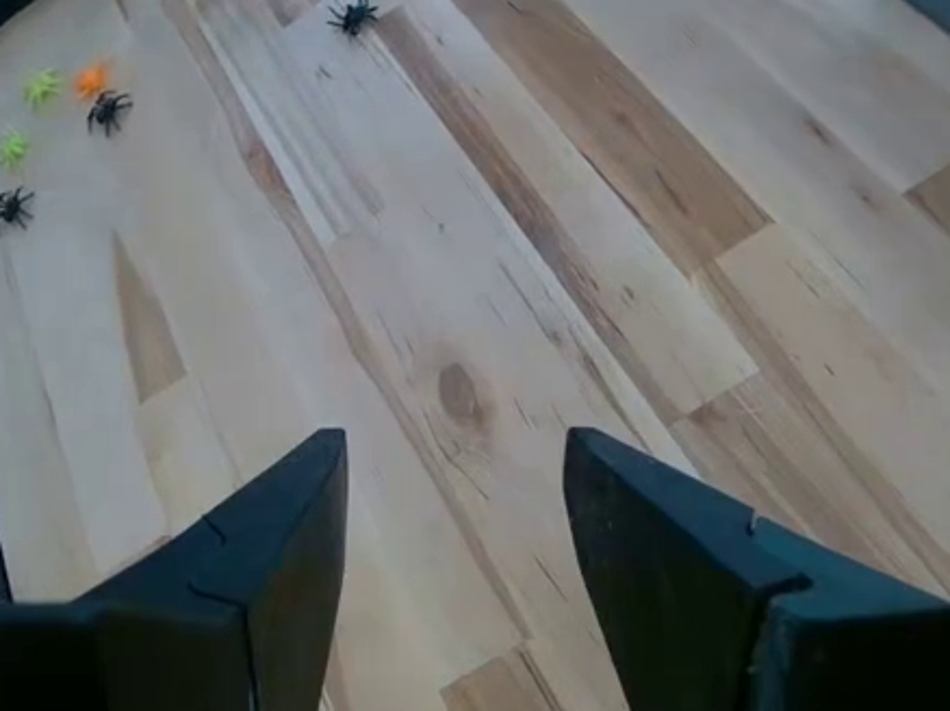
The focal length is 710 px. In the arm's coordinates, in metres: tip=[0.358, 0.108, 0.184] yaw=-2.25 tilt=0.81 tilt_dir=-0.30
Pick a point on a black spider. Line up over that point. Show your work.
Black spider: pixel (350, 20)
Where the gripper would land: (603, 549)
Error right in the picture ≈ -0.114 m
Error up in the picture ≈ 0.302 m
Picture right, in the arm's axes = (cos(yaw), sin(yaw)) = (cos(-2.25), sin(-2.25)) = (-0.628, -0.778)
Picture up, in the arm's axes = (-sin(yaw), cos(yaw)) = (0.778, -0.628)
Move = error right × picture right + error up × picture up = -0.114 × (-0.628, -0.778) + 0.302 × (0.778, -0.628) = (0.307, -0.101) m
Goal = tip + move = (0.358, 0.108) + (0.307, -0.101) = (0.665, 0.007) m
Length of the move = √(0.307² + (-0.101)²) = 0.323 m
Lined up before the move (within 0.02 m)? 0.323 ≥ 0.02, so no
